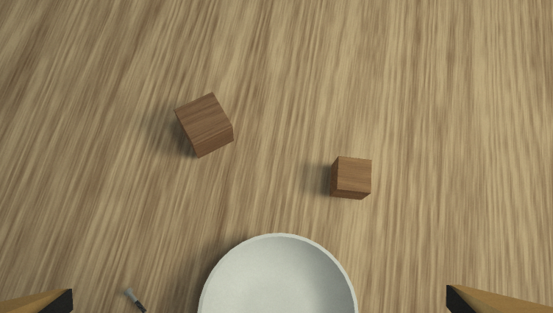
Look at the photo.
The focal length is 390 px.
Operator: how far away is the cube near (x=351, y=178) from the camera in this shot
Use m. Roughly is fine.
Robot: The cube near (x=351, y=178) sits about 0.34 m away.
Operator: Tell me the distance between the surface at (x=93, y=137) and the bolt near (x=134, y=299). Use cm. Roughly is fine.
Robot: About 15 cm.
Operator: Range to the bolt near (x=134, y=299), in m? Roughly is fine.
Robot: It's 0.32 m away.
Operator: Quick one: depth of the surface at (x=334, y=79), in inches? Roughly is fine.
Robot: Looks like 16 in.
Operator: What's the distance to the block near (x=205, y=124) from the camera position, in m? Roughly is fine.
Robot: It's about 0.34 m away.
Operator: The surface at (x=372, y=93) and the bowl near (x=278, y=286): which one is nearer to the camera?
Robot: The bowl near (x=278, y=286) is in front.
